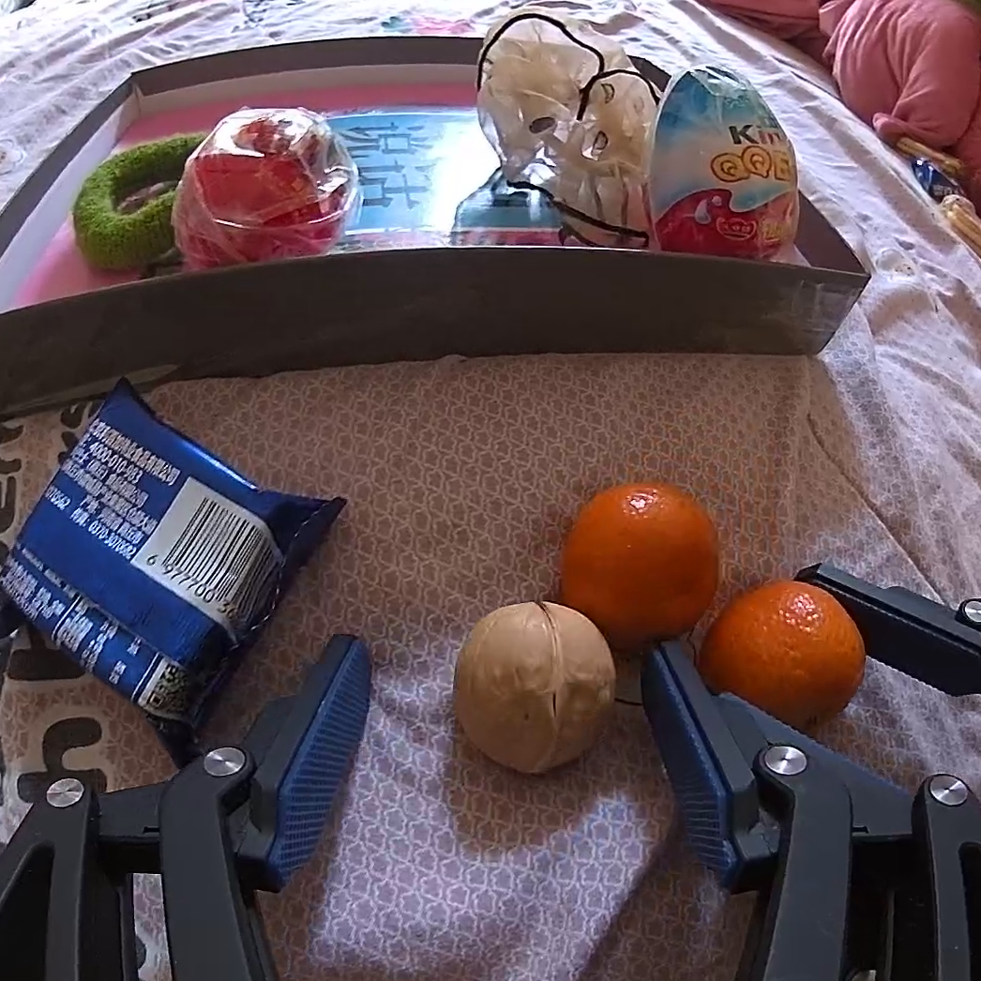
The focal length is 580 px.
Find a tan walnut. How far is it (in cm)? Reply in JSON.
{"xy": [535, 689], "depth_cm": 9.8}
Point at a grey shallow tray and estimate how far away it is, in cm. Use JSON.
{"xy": [379, 314], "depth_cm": 13.9}
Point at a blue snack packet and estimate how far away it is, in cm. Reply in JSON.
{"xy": [163, 567], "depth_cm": 9.6}
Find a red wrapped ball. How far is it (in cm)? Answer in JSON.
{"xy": [262, 188], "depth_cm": 11.2}
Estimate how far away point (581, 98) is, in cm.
18.0
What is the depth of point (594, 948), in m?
0.088
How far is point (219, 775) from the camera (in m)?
0.070
